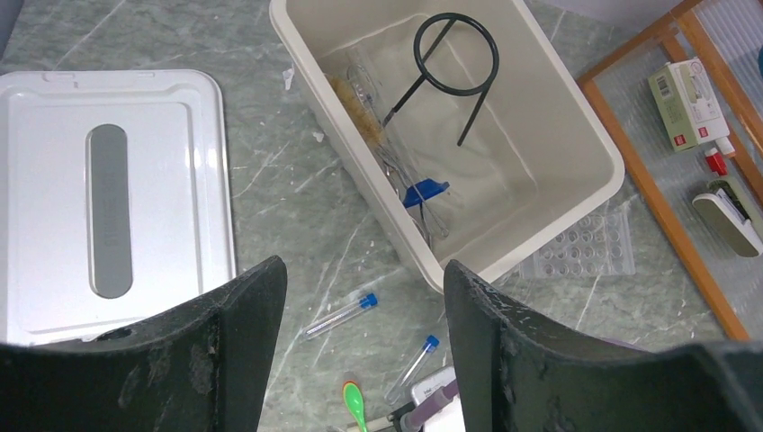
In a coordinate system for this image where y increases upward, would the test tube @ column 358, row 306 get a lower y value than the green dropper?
No.
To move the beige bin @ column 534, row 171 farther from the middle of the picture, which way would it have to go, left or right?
Right.
